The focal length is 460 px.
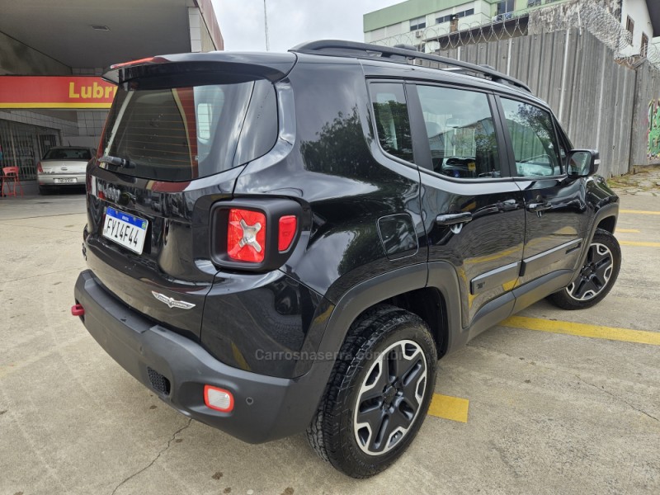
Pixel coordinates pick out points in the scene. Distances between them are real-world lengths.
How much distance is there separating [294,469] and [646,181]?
1491cm

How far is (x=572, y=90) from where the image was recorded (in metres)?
10.1

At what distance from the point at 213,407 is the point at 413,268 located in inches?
37.9

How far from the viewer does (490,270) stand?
2479 mm

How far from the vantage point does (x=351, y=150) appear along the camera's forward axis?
181cm

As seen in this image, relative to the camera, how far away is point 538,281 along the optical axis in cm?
301

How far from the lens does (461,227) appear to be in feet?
7.25

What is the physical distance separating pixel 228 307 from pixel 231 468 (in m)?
0.93

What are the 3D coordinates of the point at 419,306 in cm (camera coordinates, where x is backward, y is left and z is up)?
(-229, -45, -30)

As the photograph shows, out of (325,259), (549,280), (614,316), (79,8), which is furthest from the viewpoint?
(79,8)

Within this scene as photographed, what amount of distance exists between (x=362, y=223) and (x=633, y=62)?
54.4 ft

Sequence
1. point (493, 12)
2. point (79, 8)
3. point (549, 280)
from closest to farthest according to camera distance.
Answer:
point (549, 280) → point (79, 8) → point (493, 12)

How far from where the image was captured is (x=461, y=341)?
2.38m

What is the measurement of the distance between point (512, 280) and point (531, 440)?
2.96 ft

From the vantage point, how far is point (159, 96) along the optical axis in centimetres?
198

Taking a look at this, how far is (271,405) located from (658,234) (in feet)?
25.0

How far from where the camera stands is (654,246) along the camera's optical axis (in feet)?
20.6

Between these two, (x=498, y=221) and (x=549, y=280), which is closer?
(x=498, y=221)

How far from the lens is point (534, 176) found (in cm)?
289

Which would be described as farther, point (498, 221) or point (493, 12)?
point (493, 12)

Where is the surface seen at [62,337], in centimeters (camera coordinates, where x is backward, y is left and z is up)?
(-337, 197, -67)

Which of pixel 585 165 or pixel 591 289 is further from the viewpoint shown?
pixel 591 289

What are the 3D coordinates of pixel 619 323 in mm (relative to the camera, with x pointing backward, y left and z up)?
(-3637, -2305, -606)
